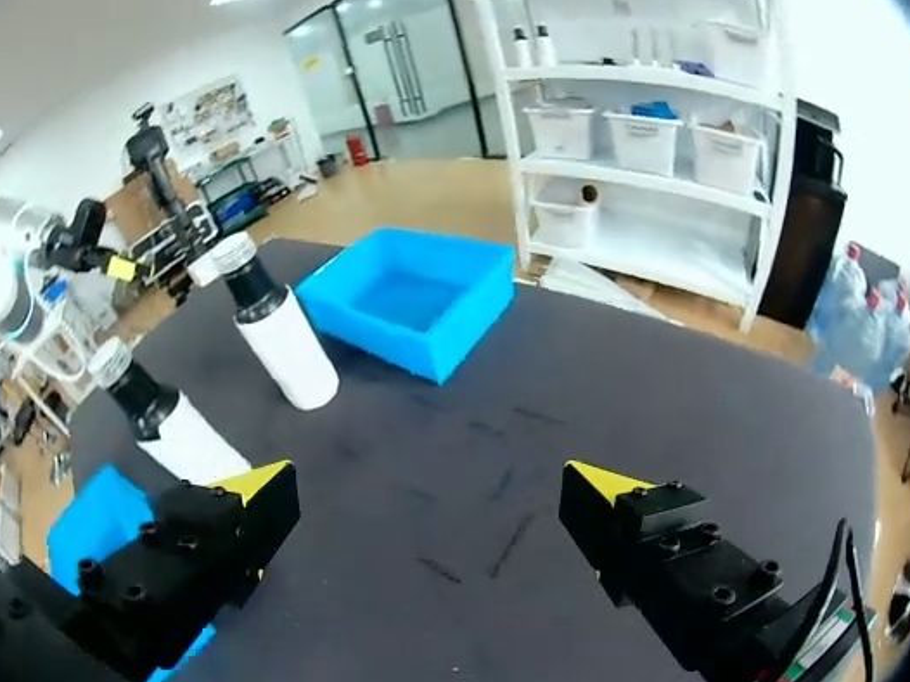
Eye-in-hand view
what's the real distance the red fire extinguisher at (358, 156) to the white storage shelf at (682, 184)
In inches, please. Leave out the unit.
157.3
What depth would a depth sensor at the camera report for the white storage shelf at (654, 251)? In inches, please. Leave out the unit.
55.3
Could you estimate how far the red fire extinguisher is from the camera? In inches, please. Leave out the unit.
159.7
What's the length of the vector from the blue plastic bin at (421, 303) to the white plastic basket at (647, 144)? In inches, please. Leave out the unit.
44.2
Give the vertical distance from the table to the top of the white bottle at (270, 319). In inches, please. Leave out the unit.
7.6
